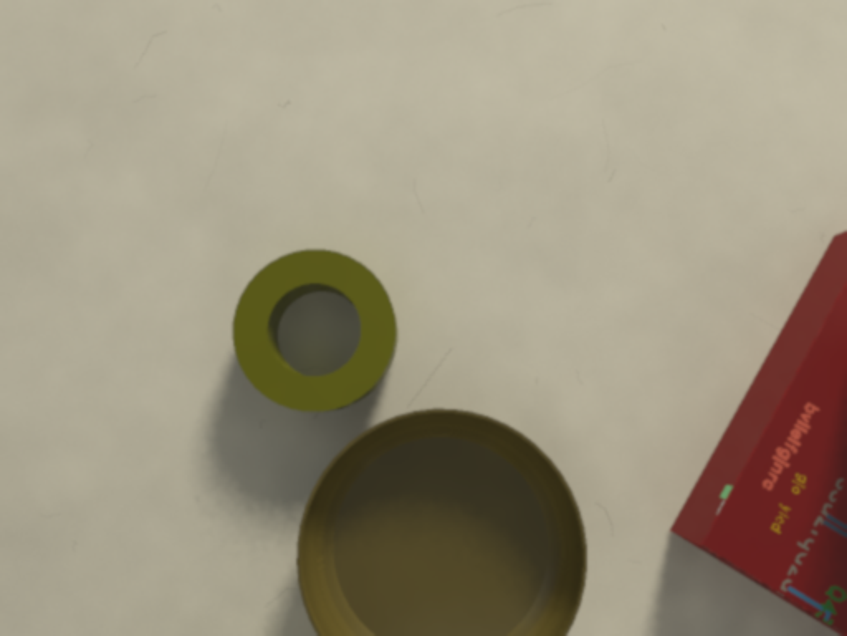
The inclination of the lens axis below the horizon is 83°.
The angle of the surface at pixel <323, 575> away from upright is 42°.
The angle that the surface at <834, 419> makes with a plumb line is 90°.
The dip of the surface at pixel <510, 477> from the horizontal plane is 2°.
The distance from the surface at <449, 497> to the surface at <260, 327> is 3 inches.
